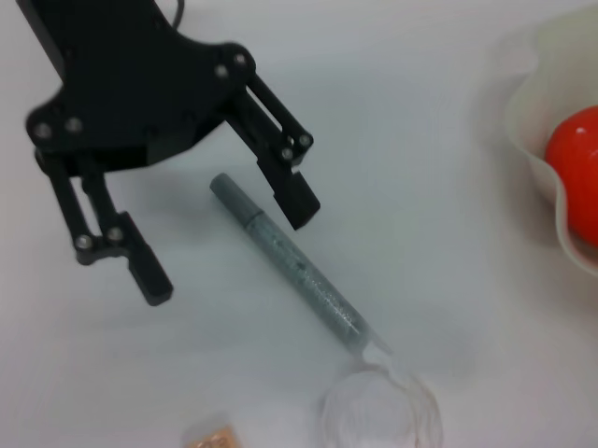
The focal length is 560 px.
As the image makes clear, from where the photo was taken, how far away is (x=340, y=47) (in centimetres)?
38.8

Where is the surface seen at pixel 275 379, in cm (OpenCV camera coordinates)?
(-1.5, 7.5, 27.6)

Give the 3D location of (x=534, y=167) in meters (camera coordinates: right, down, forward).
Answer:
(0.121, -0.031, 0.300)

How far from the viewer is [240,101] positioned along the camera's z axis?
22.5 centimetres

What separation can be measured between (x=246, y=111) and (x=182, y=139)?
28 millimetres

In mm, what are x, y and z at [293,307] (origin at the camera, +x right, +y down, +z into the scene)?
(-6, 43, 295)

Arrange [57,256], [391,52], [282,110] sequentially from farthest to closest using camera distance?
1. [391,52]
2. [57,256]
3. [282,110]

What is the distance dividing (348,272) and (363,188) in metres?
0.056

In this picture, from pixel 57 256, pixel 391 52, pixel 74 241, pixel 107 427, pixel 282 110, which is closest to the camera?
pixel 74 241

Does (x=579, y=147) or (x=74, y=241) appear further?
(x=579, y=147)

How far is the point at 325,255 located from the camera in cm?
31.2

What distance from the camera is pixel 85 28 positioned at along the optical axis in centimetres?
19.9

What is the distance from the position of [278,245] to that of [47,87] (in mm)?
179

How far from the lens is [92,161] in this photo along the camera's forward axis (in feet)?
0.651

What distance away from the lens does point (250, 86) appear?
228 mm

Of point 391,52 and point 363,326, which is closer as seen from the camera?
point 363,326

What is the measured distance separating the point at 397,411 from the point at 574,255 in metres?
0.116

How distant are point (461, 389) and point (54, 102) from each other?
8.80 inches

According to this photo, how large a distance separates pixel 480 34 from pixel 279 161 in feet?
0.831

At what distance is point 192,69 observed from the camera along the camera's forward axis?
0.696ft

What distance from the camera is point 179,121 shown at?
20.8cm

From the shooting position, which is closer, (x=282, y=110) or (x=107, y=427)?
(x=282, y=110)

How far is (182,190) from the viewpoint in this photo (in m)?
0.322
